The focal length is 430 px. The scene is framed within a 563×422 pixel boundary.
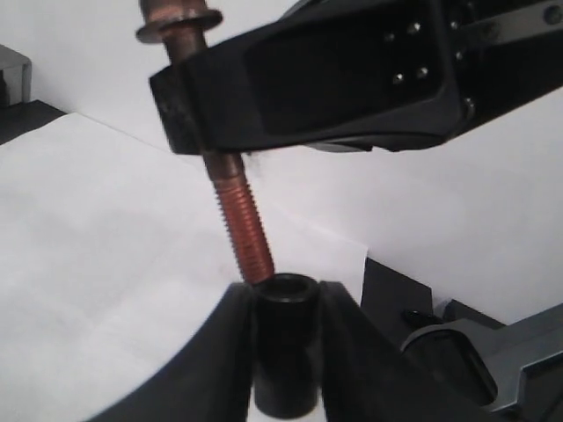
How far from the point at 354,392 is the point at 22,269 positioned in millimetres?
535

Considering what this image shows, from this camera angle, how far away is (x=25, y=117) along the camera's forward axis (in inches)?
28.95

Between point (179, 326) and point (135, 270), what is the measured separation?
0.097 meters

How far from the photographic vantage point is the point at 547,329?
390 mm

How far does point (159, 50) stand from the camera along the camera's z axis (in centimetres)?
65.5

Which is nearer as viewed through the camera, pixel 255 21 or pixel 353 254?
pixel 255 21

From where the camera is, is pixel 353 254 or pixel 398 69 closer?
pixel 398 69

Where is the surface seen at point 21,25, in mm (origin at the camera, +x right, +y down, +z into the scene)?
(-417, -268, 702)

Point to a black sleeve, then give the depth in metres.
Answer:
(286,352), 0.104 metres

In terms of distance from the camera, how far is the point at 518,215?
62.6 centimetres

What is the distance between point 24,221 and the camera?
55.7 cm

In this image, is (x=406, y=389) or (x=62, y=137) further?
(x=62, y=137)

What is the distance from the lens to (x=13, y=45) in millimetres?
727

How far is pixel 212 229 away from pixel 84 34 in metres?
0.361

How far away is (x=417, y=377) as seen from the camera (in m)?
0.073

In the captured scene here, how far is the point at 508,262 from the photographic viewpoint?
2.195 feet

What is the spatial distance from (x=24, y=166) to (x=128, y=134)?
0.583 feet

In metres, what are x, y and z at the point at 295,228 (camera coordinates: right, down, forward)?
(0.022, 0.060, 0.726)

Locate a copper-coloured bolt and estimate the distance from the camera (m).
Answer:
(238, 212), 0.113 m
